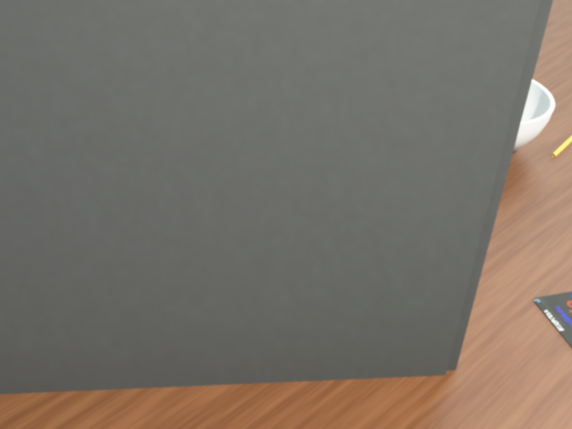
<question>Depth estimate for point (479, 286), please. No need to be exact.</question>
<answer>~49 cm</answer>
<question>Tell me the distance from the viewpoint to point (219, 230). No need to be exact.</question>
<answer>~35 cm</answer>
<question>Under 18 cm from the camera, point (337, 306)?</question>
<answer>No</answer>
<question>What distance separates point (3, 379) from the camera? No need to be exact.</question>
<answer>~39 cm</answer>
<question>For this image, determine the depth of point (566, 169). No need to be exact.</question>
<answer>~62 cm</answer>
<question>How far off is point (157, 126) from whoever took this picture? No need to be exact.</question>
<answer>~31 cm</answer>
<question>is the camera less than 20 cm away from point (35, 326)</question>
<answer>No</answer>
